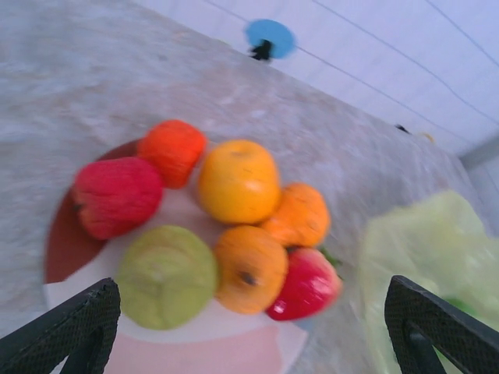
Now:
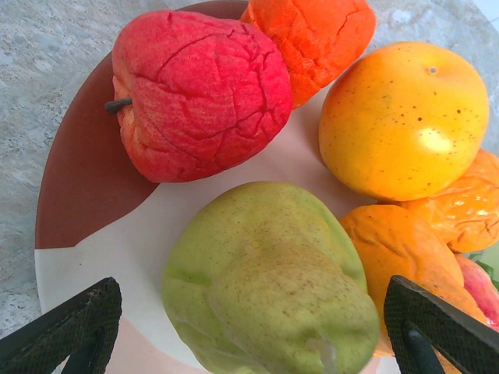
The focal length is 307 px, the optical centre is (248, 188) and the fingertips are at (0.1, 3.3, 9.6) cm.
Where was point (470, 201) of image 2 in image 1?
[295, 214]
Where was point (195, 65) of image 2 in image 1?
[107, 183]
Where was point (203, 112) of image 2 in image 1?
[114, 200]
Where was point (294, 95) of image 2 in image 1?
[167, 181]
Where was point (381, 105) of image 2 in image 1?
[215, 176]
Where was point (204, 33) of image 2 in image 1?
[110, 168]
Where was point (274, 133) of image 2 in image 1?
[155, 202]
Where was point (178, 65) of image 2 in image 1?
[100, 184]
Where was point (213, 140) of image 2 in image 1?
[122, 211]
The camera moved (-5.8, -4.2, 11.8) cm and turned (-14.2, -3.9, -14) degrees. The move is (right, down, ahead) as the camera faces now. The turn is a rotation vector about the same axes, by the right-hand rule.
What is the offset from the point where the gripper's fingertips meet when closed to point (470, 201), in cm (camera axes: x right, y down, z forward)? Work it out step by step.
Same point in image 1: (295, 214)
Lens distortion: small
Without the rotation = (295, 214) rotated by (14.2, 3.9, 14) degrees = (318, 151)
Parallax in x = 318 - 470 = -152 px
Pixels from centre = 318 - 248 = 70 px
Depth = (focal length × move right - pixels from centre × move ahead) / parallax = (307 × (-5.8) - 70 × 11.8) / (-152) = (-1780.6 - 826) / (-152) = -2606.6 / (-152) = 17.1 cm
Right of the camera ≈ 12.5 cm
Down from the camera ≈ 0.7 cm
Offset = (right, down, depth) - fingertips = (12.5, 0.7, 17.1) - (0.1, 3.3, 9.6) = (12.4, -2.6, 7.5) cm
Between the fingers? no
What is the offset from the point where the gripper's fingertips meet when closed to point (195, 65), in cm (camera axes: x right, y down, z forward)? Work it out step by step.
Same point in image 1: (107, 183)
Lens distortion: too large to triangulate
Depth ≈ 8.6 cm
Right of the camera = (x - centre x) × depth / focal length = (195 - 248) × 8.6 / 307 = -1.5 cm
Down from the camera = (y - centre y) × depth / focal length = (65 - 188) × 8.6 / 307 = -3.4 cm
Offset = (right, down, depth) - fingertips = (-1.5, -3.4, 8.6) - (0.1, 3.3, 9.6) = (-1.6, -6.7, -1.0) cm
Between the fingers? no
